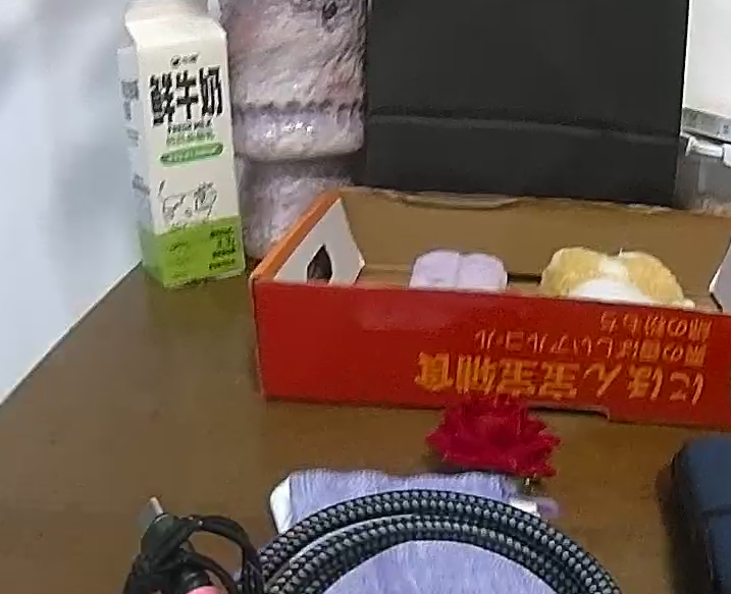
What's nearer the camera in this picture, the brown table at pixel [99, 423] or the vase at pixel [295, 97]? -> The brown table
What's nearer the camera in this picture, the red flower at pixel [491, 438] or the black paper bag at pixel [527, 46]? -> The red flower
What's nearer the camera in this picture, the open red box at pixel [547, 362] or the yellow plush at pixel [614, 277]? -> The open red box
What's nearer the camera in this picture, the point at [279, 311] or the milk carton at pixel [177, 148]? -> The point at [279, 311]
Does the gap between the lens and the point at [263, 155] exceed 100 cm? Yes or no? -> No
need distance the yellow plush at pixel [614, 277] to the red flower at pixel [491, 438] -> 173 mm
